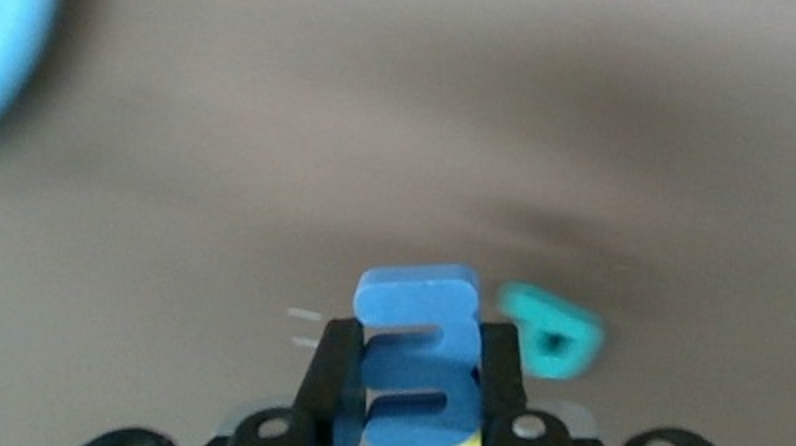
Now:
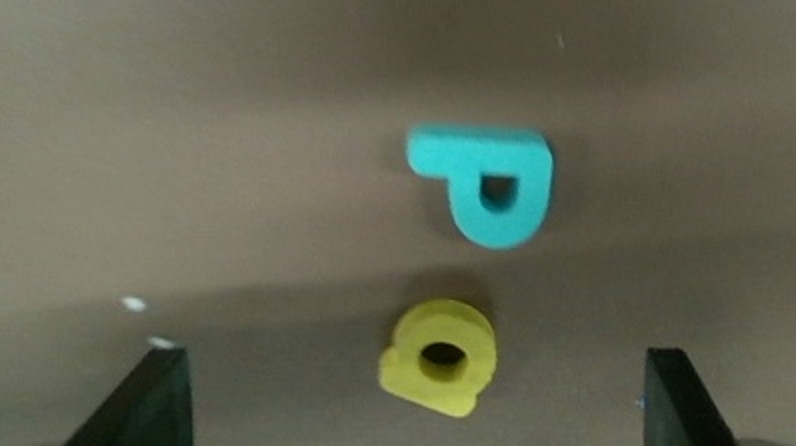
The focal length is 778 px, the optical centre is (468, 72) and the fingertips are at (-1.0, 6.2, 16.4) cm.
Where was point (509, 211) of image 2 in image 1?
[559, 357]
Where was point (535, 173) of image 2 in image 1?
[584, 341]
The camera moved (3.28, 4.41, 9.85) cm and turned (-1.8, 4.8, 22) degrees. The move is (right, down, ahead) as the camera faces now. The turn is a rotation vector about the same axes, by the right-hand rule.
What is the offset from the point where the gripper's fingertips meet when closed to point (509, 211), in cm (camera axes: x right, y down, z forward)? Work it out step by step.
In image 1: (559, 357)
Lens distortion: small
Without the rotation = (559, 357) rotated by (1.8, -4.8, -22) degrees = (588, 286)
Disparity in x = 588 - 509 = 79 px
Pixels from centre = 588 - 468 = 120 px
Depth = (focal length * move right - pixels from centre * move ahead) / disparity = (778 * 3.28 - 120 * 9.85) / 79 = (2551.84 - 1182) / 79 = 1369.84 / 79 = 17.3 cm
Right of the camera = (x - centre x) * depth / focal length = (509 - 468) * 17.3 / 778 = 0.9 cm
Down from the camera = (y - centre y) * depth / focal length = (211 - 72) * 17.3 / 778 = 3.1 cm
Offset = (right, down, depth) - fingertips = (0.9, 3.1, 17.3) - (-1.0, 6.2, 16.4) = (1.9, -3.1, 0.9) cm
Would closing now pinch that exact spot? no
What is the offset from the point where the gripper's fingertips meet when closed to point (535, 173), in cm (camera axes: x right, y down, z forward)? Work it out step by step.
In image 1: (584, 341)
Lens distortion: small
Without the rotation = (584, 341) rotated by (1.8, -4.8, -22) degrees = (604, 262)
Disparity in y = 262 - 173 = 89 px
Pixels from centre = 262 - 72 = 190 px
Depth = (focal length * move down - pixels from centre * move ahead) / disparity = (778 * 4.41 - 190 * 9.85) / 89 = (3430.98 - 1871.5) / 89 = 1559.48 / 89 = 17.5 cm
Right of the camera = (x - centre x) * depth / focal length = (535 - 468) * 17.5 / 778 = 1.5 cm
Down from the camera = (y - centre y) * depth / focal length = (173 - 72) * 17.5 / 778 = 2.3 cm
Offset = (right, down, depth) - fingertips = (1.5, 2.3, 17.5) - (-1.0, 6.2, 16.4) = (2.5, -3.9, 1.1) cm
Would closing now pinch that exact spot? no
